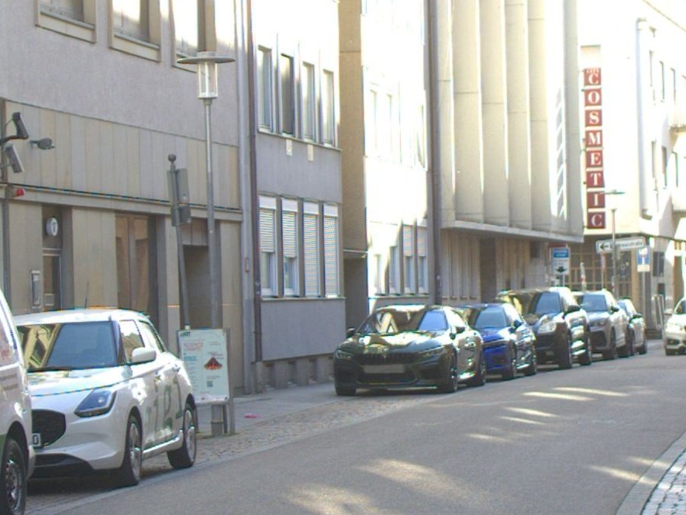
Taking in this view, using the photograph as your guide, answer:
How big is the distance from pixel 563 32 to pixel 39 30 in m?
42.4

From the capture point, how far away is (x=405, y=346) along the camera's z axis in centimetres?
4157

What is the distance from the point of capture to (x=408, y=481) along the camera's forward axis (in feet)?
67.8

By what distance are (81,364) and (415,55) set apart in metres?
32.3

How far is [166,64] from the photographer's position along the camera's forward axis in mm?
36752

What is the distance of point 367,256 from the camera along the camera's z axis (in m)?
48.8

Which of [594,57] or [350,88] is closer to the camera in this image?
[350,88]

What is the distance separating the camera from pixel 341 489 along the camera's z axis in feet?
66.6

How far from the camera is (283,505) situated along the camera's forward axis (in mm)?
19036

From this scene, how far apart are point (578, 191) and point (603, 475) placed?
168ft

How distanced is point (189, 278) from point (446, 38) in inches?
837

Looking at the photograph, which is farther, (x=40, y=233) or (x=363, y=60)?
(x=363, y=60)

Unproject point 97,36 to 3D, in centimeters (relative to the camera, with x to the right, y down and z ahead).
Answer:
(-311, -278, 3365)

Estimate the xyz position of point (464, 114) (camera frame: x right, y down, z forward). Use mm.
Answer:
(2665, -3116, 58489)

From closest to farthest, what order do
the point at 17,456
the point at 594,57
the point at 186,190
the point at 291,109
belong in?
the point at 17,456, the point at 186,190, the point at 291,109, the point at 594,57

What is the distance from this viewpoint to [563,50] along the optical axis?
72.5 m

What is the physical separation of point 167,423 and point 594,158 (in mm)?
57346

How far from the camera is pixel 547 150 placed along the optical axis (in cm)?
6900

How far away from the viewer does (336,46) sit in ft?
153

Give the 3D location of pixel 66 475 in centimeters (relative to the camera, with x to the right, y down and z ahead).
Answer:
(-223, 174, 2128)

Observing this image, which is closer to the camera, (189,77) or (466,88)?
(189,77)

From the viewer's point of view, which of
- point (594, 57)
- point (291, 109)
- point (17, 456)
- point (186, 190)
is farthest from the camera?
point (594, 57)

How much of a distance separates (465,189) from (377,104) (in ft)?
24.5
